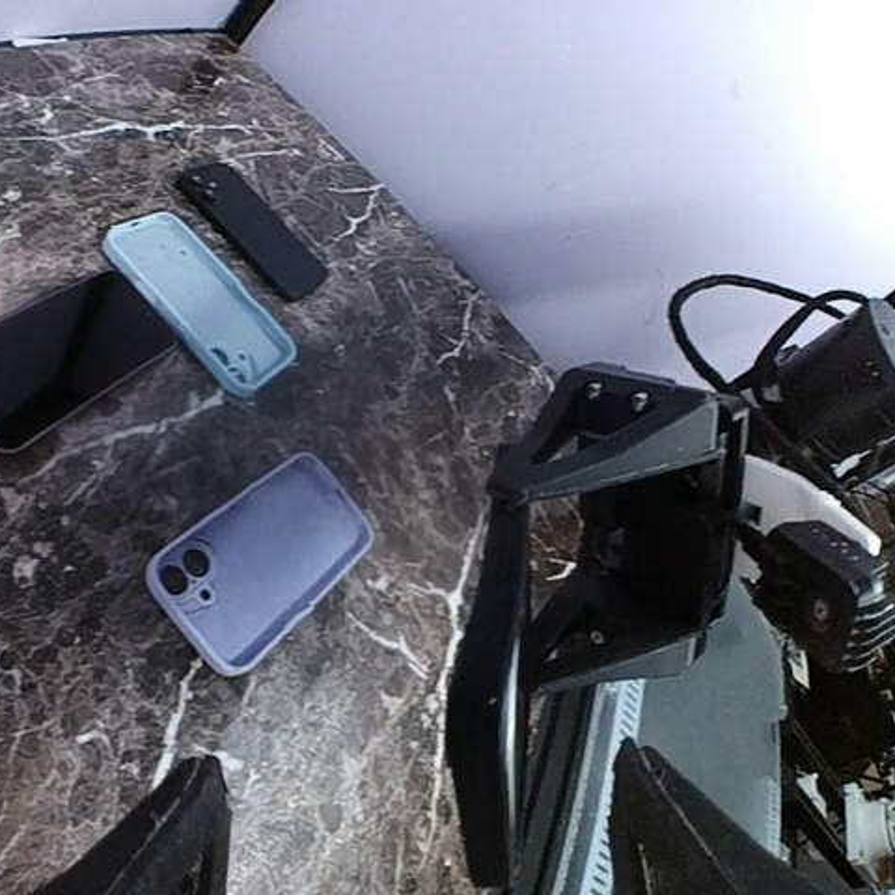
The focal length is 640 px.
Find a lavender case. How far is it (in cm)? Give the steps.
Position in the image: (278, 545)
Edge pixels: (220, 507), (306, 615)
Size in pixels = √((306 - 220)² + (615 - 507)²) = 138 px
Actual size ≈ 7.8 cm
Depth = focal length · actual size / size in pixels = 640 · 7.8 / 138 = 36.2 cm
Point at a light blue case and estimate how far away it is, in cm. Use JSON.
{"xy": [228, 330], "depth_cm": 42.6}
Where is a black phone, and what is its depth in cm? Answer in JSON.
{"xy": [21, 373], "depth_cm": 29.7}
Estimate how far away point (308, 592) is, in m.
0.365
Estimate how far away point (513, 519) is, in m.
0.186
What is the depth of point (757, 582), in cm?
20.3
